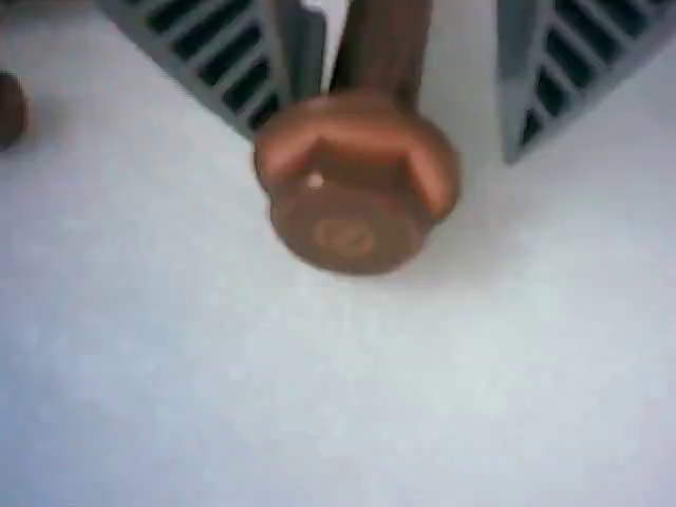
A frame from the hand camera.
[request] How much distance separates the camera from pixel (262, 208)? (in cm) Return JSON.
[reply] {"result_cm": 11.3}
[request] hey which is further back, pixel (449, 266) or pixel (155, 231)
Return JSON.
[reply] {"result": "pixel (449, 266)"}
[request] From where this photo was taken, how far away is pixel (573, 150)? (in cm) Return JSON.
[reply] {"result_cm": 11.9}
[request] Give the 3D distance separating pixel (88, 209) and pixel (645, 144). (in cm) Return JSON.
[reply] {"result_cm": 13.4}
[request] Depth of pixel (88, 209) from the viewer? (in cm) Return JSON.
[reply] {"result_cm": 10.5}
[request] I want to know how far pixel (449, 266) is from pixel (155, 231). (in cm) Return JSON.
[reply] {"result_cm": 7.6}
